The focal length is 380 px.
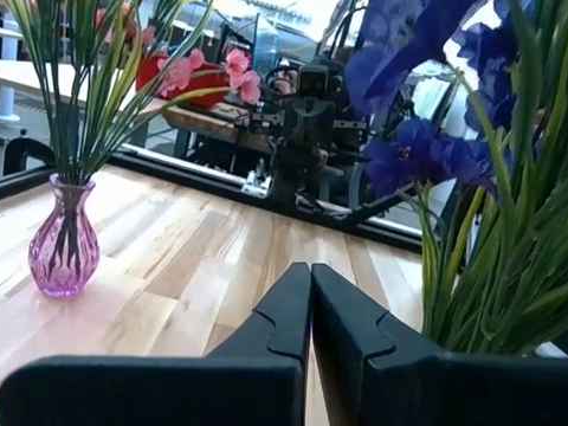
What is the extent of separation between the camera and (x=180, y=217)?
0.60m

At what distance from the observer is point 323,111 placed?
563 millimetres

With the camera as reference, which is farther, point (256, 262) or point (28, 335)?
point (256, 262)

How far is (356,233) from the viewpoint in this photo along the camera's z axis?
0.78 m

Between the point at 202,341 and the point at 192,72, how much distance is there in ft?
0.83

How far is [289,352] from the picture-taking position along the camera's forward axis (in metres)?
0.06

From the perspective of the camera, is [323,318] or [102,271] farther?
[102,271]

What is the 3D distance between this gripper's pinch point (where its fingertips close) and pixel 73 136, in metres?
0.28

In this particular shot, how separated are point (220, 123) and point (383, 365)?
6.085 feet

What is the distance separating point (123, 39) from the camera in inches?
11.39

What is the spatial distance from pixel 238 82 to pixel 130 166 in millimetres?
469

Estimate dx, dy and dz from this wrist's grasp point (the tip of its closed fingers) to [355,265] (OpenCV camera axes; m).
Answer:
(0.108, 0.066, 0.519)

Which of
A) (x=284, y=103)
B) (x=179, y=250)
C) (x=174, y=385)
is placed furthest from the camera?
(x=284, y=103)

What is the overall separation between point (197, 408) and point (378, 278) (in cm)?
59.6

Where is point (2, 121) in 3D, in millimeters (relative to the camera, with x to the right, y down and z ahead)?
(-2508, -818, 3353)

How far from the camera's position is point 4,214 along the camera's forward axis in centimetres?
46.0

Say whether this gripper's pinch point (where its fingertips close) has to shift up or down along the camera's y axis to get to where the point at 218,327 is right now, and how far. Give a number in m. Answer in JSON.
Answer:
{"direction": "down", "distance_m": 0.094}

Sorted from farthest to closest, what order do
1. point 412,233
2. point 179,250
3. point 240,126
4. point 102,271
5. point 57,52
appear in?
point 240,126, point 412,233, point 179,250, point 102,271, point 57,52

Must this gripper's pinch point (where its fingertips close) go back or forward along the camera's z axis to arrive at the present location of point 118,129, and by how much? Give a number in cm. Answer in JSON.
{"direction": "forward", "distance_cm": 22.0}

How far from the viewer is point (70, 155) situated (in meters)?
0.32

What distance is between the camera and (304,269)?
0.327ft

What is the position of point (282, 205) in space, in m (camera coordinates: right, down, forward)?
(-0.004, -0.015, 0.767)

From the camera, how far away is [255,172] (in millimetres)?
883

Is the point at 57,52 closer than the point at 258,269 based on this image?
Yes

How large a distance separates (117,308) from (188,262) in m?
0.13

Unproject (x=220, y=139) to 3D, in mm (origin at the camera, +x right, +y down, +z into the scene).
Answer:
(-303, -353, 1831)

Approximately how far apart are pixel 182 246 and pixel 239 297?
125mm
